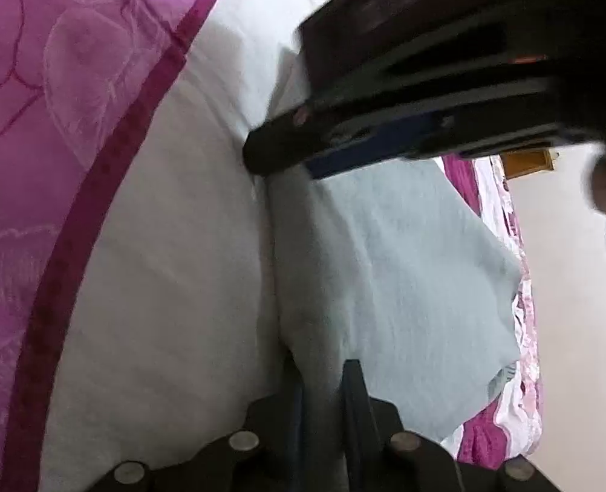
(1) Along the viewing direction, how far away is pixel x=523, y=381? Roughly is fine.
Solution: It's about 53 cm away.
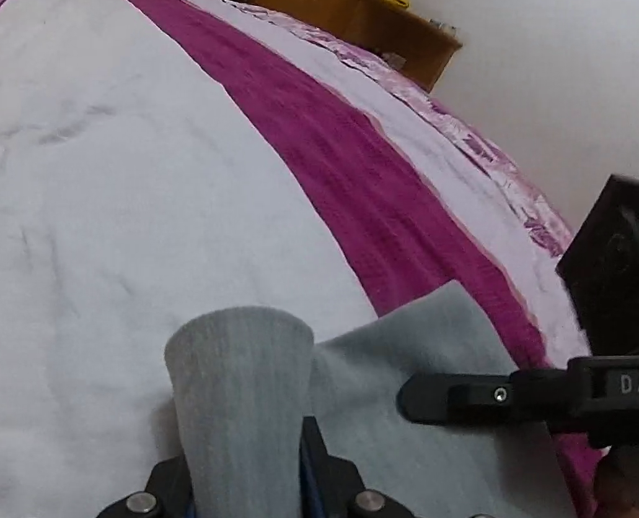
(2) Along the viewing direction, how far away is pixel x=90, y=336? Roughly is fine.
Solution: It's about 11 cm away.
